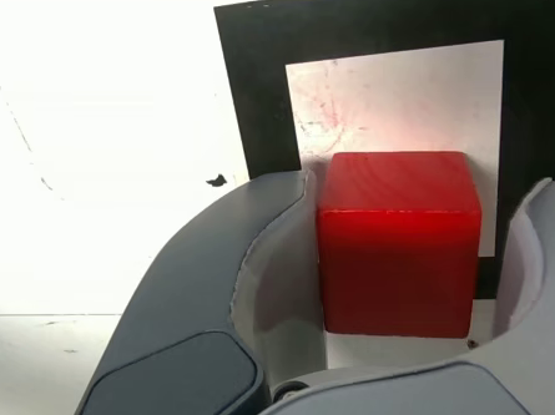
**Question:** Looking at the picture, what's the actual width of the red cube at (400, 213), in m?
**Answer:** About 0.038 m across.

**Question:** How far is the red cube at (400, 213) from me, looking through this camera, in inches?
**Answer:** About 4.6 in from the camera.

